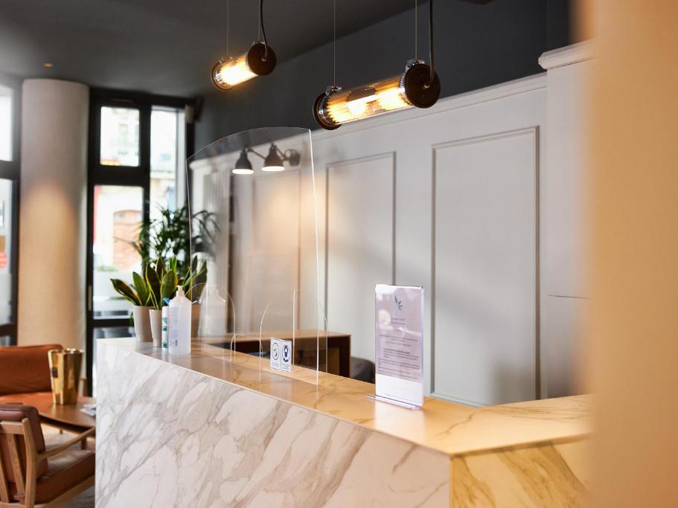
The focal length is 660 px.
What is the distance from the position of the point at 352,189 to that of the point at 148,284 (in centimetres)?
212

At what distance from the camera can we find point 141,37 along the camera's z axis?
482 centimetres

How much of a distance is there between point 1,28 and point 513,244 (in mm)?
3916

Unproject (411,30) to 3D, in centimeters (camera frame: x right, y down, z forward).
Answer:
(46, -141, 416)

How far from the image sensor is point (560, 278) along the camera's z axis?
2773mm

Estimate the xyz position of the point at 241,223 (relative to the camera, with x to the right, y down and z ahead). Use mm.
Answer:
(-327, -102, 2190)

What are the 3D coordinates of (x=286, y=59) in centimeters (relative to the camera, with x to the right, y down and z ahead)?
(-42, -157, 530)

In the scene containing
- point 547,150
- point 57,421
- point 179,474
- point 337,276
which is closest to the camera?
point 179,474

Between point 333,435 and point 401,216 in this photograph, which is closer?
point 333,435

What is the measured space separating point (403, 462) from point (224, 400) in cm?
80

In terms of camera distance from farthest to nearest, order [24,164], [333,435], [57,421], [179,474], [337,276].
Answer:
[24,164] → [337,276] → [57,421] → [179,474] → [333,435]

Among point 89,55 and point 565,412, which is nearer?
point 565,412

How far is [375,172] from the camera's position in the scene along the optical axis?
4.40m

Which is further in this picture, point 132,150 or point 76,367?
point 132,150

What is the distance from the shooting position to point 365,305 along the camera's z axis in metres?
4.51

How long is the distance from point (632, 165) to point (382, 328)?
1.17 meters

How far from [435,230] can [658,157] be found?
3641 mm

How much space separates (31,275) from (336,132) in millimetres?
3295

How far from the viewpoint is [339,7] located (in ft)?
13.8

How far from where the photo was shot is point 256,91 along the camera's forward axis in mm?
5719

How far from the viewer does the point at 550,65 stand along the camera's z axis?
2835mm

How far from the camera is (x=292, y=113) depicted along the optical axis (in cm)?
523

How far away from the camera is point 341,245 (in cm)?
472
